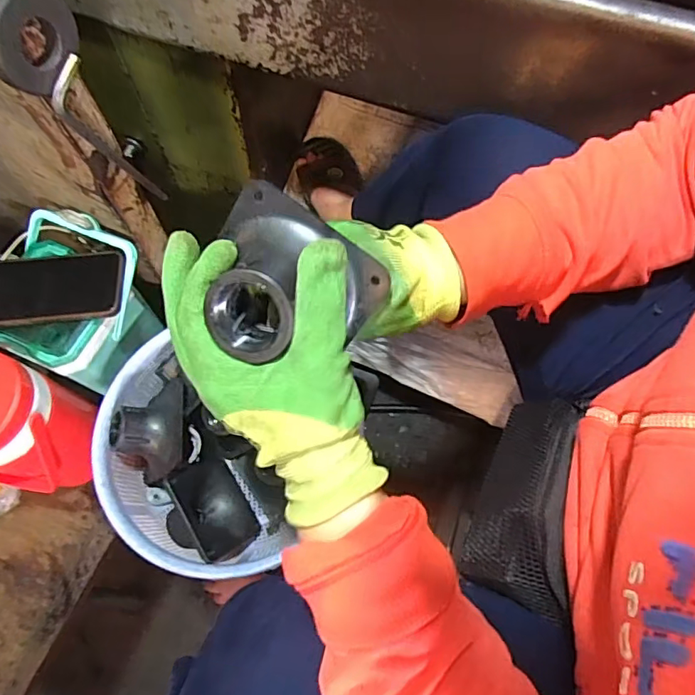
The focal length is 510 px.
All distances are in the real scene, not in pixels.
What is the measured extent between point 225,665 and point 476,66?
1.659 ft

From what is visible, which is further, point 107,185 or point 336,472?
point 107,185

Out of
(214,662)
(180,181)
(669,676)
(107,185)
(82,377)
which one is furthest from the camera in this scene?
(180,181)

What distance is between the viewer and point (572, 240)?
1.046 ft

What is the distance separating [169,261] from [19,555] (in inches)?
21.24

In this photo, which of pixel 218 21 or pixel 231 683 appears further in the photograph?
pixel 218 21

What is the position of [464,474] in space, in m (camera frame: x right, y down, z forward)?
(0.242, 0.262, 1.069)

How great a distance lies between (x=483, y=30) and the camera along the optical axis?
0.42 metres

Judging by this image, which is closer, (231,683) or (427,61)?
(231,683)

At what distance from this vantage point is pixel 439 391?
92.6 cm

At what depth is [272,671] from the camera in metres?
0.32

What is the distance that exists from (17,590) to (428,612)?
57.2 cm

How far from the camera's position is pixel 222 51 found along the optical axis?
54.6 centimetres

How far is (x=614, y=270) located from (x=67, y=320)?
1.663 feet

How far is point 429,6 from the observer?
419 millimetres

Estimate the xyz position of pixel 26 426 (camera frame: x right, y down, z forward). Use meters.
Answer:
(-0.305, 0.075, 0.482)

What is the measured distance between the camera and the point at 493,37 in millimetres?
421

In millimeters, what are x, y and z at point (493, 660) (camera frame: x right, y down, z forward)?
(75, 160, 267)

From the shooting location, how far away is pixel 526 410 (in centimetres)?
44.8

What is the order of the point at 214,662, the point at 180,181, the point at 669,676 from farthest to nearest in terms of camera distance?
the point at 180,181 → the point at 214,662 → the point at 669,676

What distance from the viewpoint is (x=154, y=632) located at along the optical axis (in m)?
0.96

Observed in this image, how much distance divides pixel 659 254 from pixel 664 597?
229mm

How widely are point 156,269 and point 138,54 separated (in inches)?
11.20
